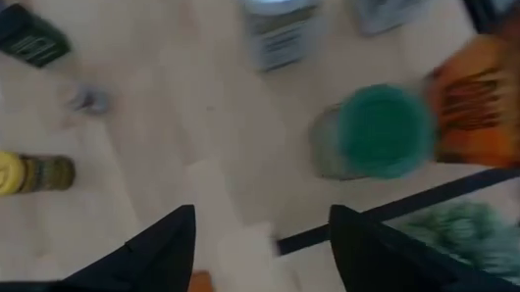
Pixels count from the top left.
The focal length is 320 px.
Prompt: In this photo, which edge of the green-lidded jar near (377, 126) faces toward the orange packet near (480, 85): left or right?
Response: Right

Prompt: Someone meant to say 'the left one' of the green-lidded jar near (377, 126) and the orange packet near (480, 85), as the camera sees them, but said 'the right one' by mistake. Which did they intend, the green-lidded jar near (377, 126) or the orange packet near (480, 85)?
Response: The green-lidded jar

